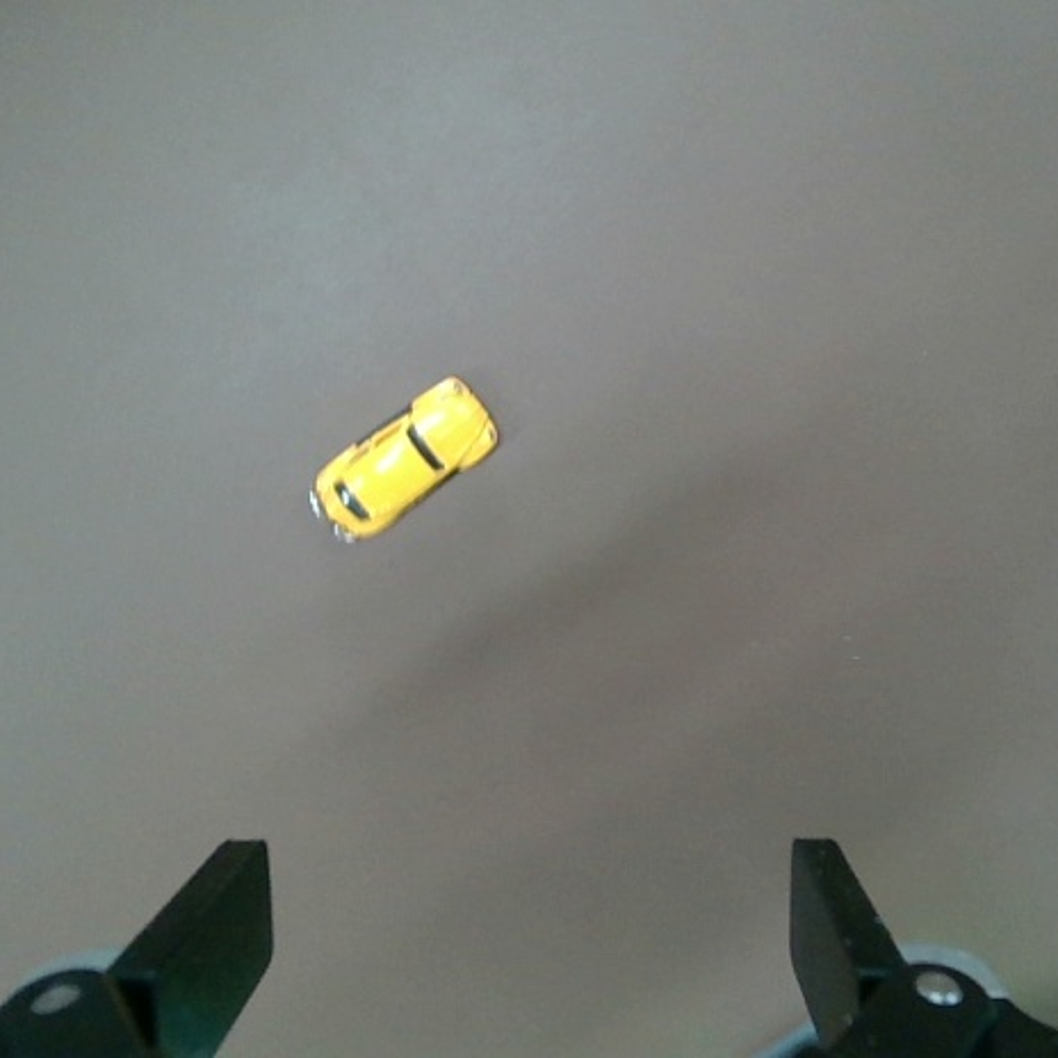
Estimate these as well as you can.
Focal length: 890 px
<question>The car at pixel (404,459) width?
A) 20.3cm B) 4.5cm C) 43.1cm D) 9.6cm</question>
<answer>B</answer>
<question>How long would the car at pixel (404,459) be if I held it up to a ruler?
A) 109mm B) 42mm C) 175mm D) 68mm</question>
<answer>A</answer>
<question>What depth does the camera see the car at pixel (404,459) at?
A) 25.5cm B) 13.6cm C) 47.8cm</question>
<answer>C</answer>
